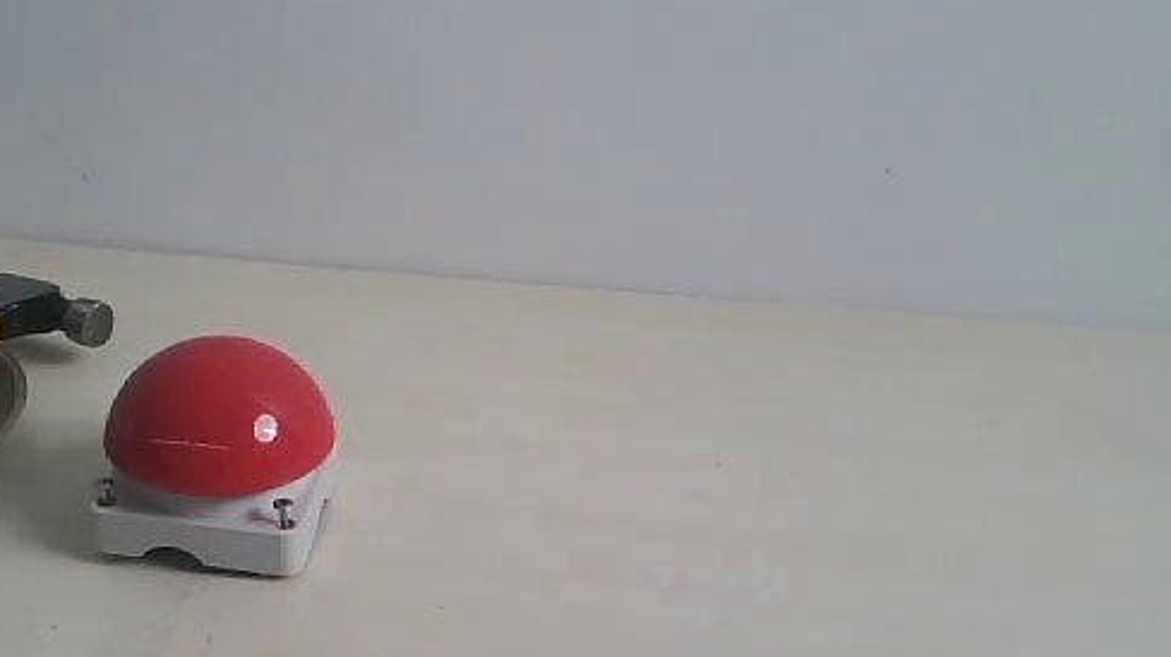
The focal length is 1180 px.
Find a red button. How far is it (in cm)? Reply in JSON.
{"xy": [217, 418], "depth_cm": 44.9}
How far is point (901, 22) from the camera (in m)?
0.607
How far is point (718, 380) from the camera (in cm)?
60.9
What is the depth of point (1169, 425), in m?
0.573
